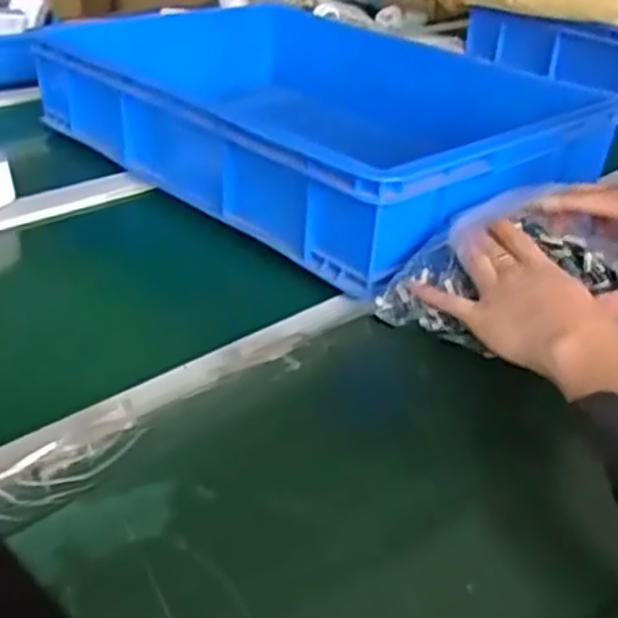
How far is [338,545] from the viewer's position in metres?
0.45

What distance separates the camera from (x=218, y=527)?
1.480 ft

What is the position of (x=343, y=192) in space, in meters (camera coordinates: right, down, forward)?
(0.028, -0.093, 0.621)

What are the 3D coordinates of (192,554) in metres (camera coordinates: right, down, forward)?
(-0.065, 0.137, 0.435)

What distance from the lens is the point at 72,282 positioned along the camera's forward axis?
0.81m

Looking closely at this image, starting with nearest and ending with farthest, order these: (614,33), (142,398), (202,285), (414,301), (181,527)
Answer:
(181,527)
(142,398)
(414,301)
(202,285)
(614,33)

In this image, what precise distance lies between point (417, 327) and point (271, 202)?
7.38 inches

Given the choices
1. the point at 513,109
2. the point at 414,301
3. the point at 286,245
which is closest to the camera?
the point at 414,301

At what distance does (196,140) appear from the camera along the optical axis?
759 mm

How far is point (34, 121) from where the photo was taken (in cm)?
98.2

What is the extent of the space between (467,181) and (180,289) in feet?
1.02

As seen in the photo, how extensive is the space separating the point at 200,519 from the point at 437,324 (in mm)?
255

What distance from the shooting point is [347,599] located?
0.43 meters

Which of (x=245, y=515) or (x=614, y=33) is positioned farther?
(x=614, y=33)

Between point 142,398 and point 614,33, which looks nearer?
point 142,398

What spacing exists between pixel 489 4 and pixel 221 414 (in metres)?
1.03

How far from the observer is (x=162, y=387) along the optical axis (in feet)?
1.82

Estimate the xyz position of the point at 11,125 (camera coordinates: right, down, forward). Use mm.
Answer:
(-376, -231, 974)

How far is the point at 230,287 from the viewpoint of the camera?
2.589 ft

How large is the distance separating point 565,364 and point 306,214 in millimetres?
279

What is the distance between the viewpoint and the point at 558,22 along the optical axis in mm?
1222

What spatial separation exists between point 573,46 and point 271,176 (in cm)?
76.2

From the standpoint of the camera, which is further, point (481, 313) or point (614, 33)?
point (614, 33)
